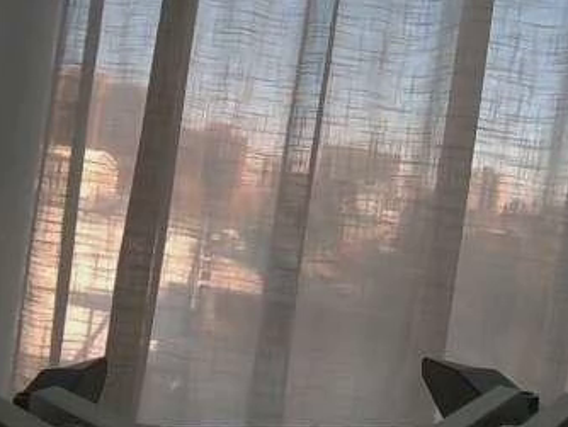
From the viewpoint of this photo, the curtains at (342, 58) is 55.1 centimetres away.
From where the picture was taken, pixel (444, 79) is about 56.0 centimetres away.
The depth of pixel (160, 160) is 53.6 centimetres.
The depth of pixel (412, 274) is 55.7 centimetres.
